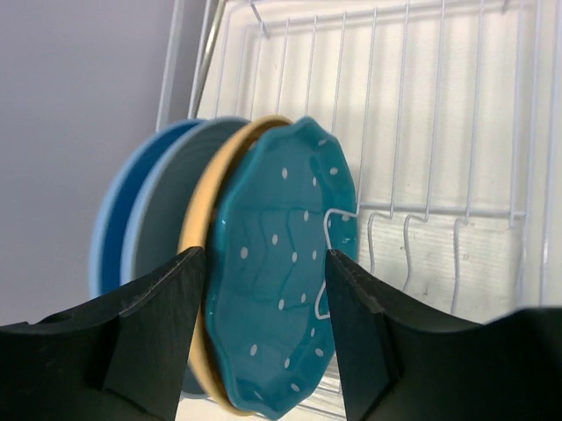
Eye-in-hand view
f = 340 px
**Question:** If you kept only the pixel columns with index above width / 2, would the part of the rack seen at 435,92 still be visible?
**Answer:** yes

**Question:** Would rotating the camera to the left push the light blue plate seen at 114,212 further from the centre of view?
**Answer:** no

